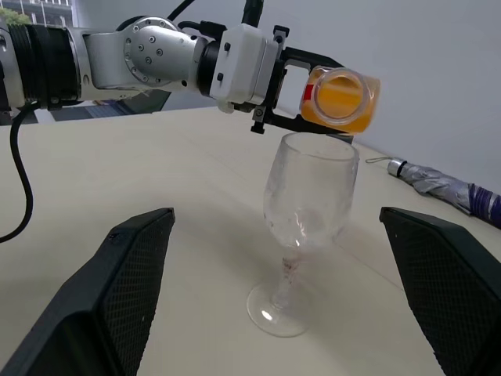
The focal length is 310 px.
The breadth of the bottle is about 5 cm.
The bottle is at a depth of 22 cm.
